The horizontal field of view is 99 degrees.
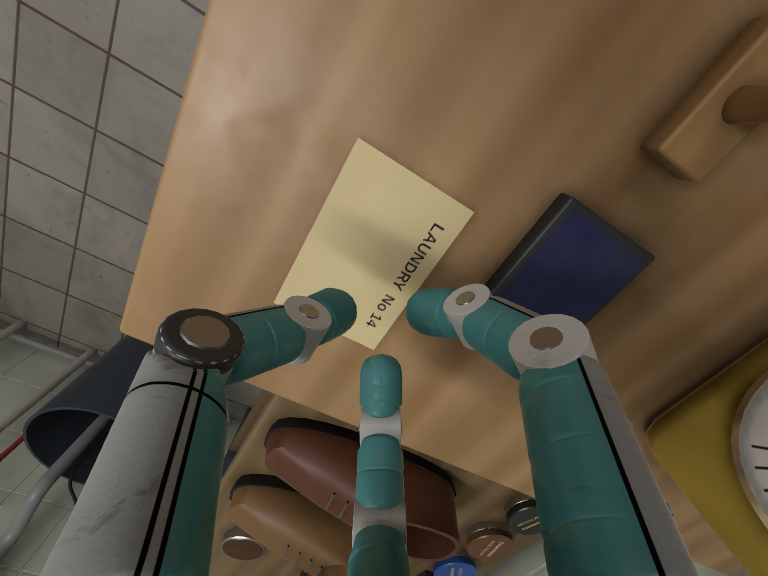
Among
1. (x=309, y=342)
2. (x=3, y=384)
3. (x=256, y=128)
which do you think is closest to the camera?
(x=309, y=342)

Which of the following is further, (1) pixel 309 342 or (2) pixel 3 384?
(2) pixel 3 384

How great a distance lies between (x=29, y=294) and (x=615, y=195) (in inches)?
65.43

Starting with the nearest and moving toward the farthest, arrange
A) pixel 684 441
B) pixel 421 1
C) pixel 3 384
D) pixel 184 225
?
pixel 421 1 < pixel 184 225 < pixel 684 441 < pixel 3 384

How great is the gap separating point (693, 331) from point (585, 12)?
0.614 feet

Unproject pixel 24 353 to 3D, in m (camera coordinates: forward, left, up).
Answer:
(1.200, 1.315, -0.240)

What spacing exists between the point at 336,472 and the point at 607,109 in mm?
395

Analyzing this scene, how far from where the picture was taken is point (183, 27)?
79.8 centimetres

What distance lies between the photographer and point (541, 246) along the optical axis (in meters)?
0.16

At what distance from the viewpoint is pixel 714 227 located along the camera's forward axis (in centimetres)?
16.9

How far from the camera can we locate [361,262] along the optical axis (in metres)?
0.18

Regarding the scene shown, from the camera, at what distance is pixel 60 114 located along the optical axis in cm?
88.3

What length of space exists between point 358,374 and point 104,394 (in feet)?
3.23

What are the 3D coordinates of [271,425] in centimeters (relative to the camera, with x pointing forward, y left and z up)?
(40.9, 14.0, -17.1)

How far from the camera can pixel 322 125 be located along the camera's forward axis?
14.7 centimetres

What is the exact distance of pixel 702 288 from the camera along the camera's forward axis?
0.609 feet

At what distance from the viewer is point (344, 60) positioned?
0.14 m

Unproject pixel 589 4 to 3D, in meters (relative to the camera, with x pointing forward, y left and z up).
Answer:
(0.127, -0.080, 0.110)

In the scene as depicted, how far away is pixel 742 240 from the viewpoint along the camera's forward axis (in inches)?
6.79

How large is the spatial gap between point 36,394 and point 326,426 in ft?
4.00

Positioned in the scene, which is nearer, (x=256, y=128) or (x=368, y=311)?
(x=256, y=128)

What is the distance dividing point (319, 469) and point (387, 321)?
0.27 meters

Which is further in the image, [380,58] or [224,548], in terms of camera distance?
[224,548]
